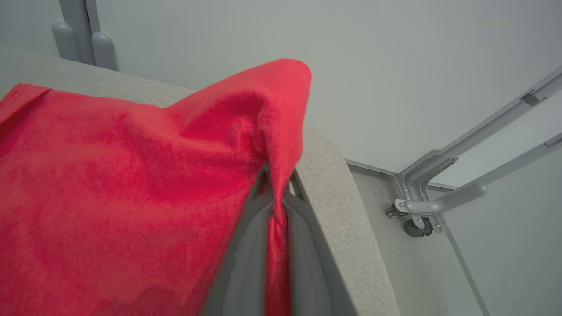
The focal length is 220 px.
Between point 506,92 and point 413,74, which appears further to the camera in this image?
point 506,92

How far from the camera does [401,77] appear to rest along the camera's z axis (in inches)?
20.50

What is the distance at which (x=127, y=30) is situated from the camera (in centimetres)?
39.9

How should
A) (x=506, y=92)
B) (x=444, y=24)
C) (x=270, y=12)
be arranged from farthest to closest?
(x=506, y=92)
(x=444, y=24)
(x=270, y=12)

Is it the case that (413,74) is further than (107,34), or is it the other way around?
(413,74)

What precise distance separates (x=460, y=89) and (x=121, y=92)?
0.74 meters

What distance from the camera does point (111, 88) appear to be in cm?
20.2

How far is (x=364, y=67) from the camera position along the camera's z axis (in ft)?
1.62

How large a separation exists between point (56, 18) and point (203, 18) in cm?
27.1

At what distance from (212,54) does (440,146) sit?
798mm

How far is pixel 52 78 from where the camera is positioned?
0.596 feet

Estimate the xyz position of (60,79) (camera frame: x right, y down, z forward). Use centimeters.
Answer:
(-19.9, -6.8, 18.4)

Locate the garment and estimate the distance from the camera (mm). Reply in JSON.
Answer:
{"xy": [132, 184], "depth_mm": 143}

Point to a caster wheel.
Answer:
(413, 229)

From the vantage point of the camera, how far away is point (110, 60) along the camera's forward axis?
0.44 meters

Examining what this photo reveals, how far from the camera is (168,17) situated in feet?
1.28

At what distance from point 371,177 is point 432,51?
1.377ft

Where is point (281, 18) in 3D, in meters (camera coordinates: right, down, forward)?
(0.003, -0.260, 0.404)

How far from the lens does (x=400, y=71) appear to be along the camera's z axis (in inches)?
19.90
